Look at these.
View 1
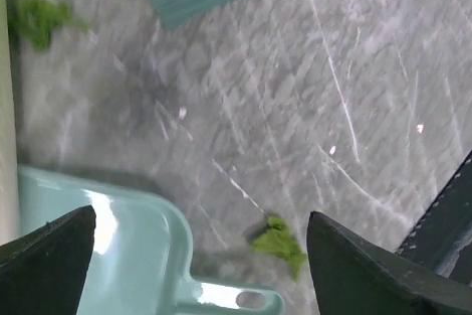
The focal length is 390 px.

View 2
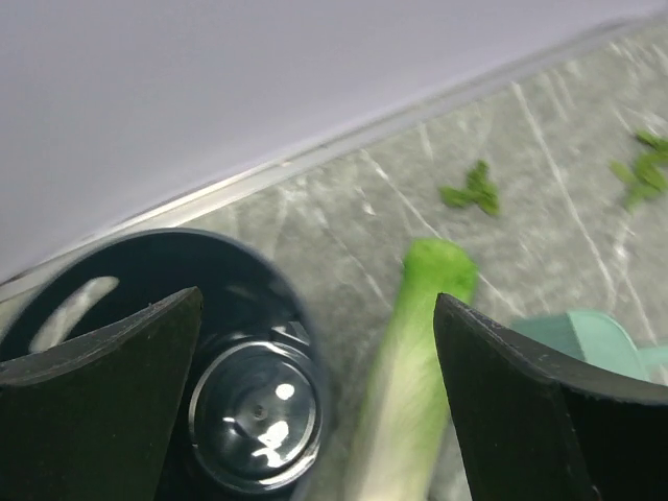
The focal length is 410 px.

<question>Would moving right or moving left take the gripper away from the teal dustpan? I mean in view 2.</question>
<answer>Left.</answer>
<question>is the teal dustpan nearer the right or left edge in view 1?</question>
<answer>Left.</answer>
